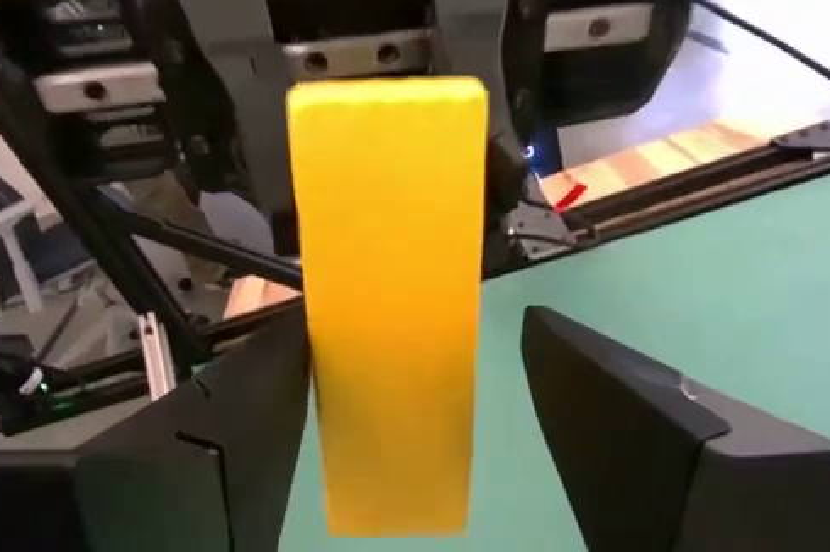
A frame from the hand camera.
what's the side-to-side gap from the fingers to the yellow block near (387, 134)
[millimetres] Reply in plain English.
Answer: To be in line with the yellow block near (387, 134), the fingertips should slide 9 millimetres left.
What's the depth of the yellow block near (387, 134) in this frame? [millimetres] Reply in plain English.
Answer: In camera coordinates, the yellow block near (387, 134) has a depth of 80 millimetres.
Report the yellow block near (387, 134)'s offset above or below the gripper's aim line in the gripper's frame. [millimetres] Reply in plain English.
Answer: For the arm to point straight at the yellow block near (387, 134), its up/down shift in the gripper's own frame is 43 millimetres up.
